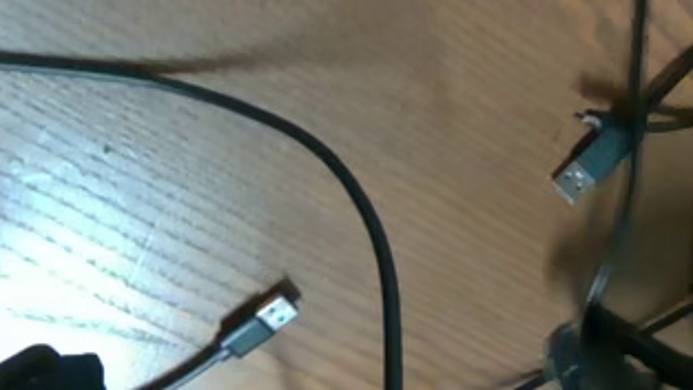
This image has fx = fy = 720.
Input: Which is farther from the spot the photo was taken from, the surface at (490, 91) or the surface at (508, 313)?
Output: the surface at (508, 313)
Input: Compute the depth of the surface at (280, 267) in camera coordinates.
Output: 28.3 cm from the camera.
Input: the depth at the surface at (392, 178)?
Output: It's about 27.7 cm away.
